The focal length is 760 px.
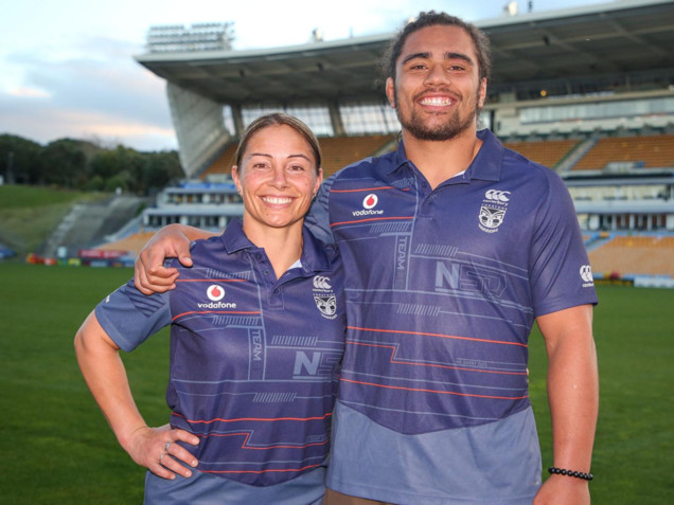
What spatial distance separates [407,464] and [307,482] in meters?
0.39

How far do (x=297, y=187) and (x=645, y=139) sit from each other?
4552 cm

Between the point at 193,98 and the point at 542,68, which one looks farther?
the point at 193,98

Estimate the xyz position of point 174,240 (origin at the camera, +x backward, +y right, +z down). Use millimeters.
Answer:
(-2586, -542, -39)

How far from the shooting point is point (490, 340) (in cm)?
235

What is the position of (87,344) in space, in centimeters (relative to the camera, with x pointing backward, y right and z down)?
(-253, -81, 30)

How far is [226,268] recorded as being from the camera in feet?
8.38

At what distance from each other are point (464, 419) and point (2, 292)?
21.3 m

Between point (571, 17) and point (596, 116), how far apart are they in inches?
500

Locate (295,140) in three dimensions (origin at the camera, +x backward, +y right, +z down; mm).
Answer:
(-2666, -145, -390)

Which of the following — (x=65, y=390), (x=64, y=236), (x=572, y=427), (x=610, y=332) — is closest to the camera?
(x=572, y=427)

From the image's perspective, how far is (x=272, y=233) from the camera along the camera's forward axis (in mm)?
2661

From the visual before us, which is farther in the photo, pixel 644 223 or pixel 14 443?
pixel 644 223

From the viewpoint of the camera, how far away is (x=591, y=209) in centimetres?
4117

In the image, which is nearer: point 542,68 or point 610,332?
point 610,332

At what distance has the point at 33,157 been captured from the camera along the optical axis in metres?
82.0

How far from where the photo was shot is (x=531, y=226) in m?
2.36

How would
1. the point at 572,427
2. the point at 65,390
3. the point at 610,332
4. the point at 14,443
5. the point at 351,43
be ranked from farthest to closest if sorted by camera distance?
the point at 351,43 > the point at 610,332 > the point at 65,390 > the point at 14,443 > the point at 572,427

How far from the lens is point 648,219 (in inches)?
1588

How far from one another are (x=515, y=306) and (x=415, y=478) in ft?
2.02

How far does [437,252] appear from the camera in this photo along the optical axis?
2378 mm

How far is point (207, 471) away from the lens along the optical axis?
2.46 metres

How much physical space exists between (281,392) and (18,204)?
65.5 meters
